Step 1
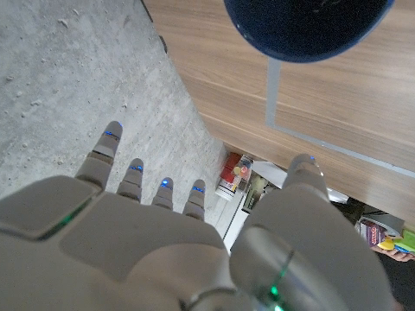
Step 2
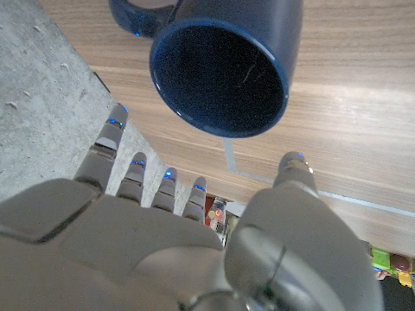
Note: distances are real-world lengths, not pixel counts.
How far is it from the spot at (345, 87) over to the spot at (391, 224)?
39.2 centimetres
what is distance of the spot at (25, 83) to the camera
23.6 centimetres
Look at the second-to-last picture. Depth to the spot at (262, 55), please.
28.7 centimetres
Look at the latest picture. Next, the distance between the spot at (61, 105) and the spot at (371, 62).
38.1 centimetres
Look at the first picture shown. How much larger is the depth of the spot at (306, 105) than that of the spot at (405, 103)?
9.1 centimetres
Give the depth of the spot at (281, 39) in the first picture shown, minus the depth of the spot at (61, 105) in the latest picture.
-14.7 centimetres
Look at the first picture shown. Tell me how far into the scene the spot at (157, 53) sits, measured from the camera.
38.9 centimetres
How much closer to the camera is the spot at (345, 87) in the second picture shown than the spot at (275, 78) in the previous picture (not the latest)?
11.2 centimetres
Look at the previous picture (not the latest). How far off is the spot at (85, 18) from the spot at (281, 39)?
26.4 centimetres
